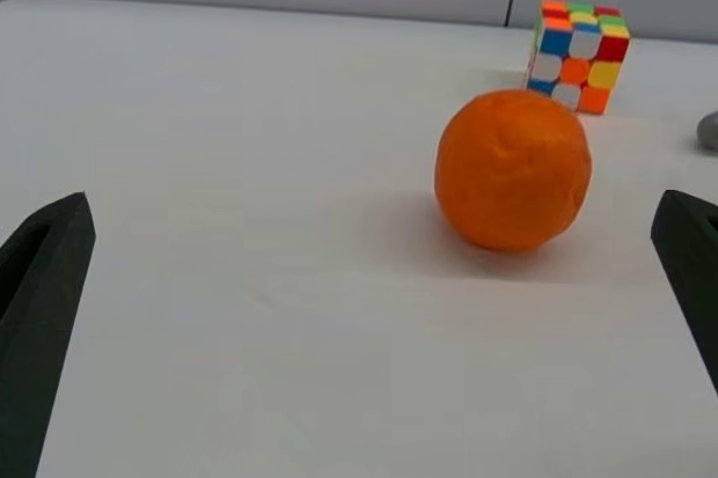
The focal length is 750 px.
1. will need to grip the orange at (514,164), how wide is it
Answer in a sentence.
I'd put it at 2.8 inches.
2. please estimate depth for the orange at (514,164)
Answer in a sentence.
I'd say 13.3 inches.
